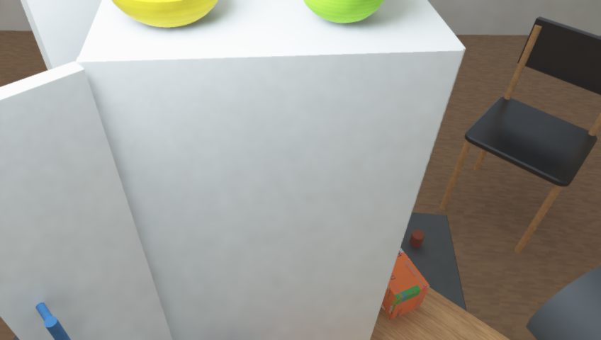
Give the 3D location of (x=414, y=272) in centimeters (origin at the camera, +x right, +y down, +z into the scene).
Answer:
(20.3, 18.1, 80.2)

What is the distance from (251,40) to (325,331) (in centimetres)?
49.4

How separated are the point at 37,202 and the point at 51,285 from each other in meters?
0.102

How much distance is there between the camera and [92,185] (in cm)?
40.1

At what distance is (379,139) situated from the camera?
0.440m

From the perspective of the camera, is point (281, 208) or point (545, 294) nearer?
point (281, 208)

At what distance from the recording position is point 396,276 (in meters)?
0.794

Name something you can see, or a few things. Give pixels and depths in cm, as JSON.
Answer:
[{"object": "cylinder", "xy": [417, 238], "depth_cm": 91.2}]

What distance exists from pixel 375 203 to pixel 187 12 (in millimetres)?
280

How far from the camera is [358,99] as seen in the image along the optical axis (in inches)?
15.90

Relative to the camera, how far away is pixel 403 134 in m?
0.441

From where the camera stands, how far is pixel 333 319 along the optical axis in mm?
683

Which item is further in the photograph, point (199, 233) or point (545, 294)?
point (545, 294)

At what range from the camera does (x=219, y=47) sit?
36.9 centimetres

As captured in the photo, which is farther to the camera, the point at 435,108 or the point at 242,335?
the point at 242,335

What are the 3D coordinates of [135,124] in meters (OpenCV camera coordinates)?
(-0.142, -0.039, 0.389)

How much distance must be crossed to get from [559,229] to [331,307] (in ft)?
6.268

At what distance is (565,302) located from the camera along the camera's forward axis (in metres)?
0.210
